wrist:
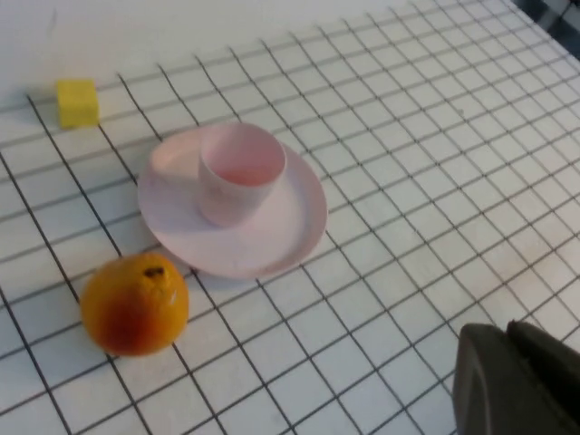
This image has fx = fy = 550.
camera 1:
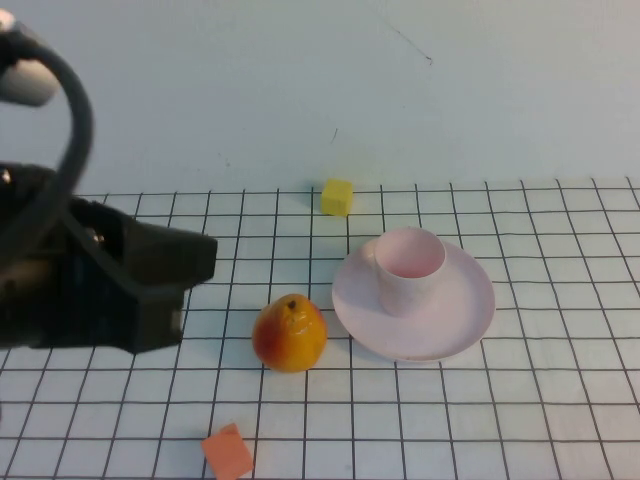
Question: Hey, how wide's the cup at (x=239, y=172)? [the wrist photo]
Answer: 7.5 centimeters.

